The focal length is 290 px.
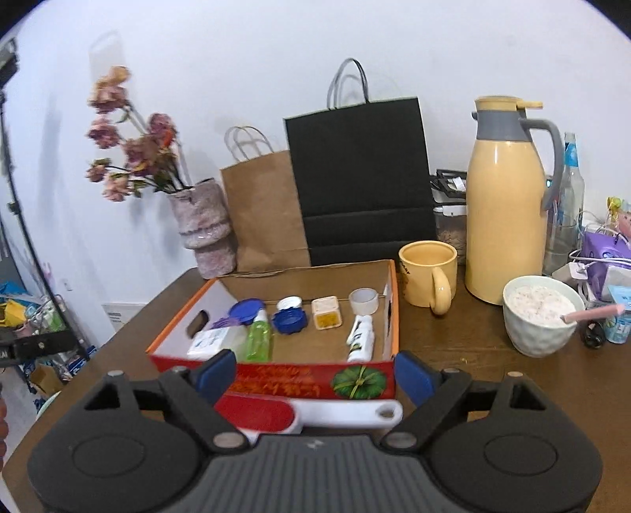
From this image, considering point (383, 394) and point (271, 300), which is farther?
point (271, 300)

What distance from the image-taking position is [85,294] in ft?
3.932

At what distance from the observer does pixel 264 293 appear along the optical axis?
53.0cm

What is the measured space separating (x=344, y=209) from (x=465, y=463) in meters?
0.518

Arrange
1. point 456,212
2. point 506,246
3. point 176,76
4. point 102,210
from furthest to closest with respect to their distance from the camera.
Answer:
point 102,210
point 176,76
point 456,212
point 506,246

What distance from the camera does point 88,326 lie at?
1364mm

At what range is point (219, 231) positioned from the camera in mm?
665

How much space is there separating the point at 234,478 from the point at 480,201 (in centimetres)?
42.8

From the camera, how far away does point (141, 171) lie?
50.2 cm

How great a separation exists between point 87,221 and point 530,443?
1.363 meters

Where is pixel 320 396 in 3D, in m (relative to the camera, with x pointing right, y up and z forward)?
(0.004, -0.125, 0.310)

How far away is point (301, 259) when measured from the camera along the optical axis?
2.068 feet

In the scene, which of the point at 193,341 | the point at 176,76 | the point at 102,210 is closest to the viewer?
the point at 193,341

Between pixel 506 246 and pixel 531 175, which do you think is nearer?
pixel 531 175

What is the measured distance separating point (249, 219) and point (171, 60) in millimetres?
511

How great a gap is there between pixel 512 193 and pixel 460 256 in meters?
0.208

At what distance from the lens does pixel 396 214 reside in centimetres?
50.6

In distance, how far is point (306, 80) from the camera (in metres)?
0.510

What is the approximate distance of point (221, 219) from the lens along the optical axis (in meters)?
0.668

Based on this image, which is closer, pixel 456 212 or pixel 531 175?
pixel 531 175

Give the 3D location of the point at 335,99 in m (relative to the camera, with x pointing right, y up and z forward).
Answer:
(0.038, 0.382, 0.520)

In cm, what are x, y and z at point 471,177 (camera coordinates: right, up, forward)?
(22.5, 15.6, 36.4)

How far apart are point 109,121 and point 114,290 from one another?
877mm
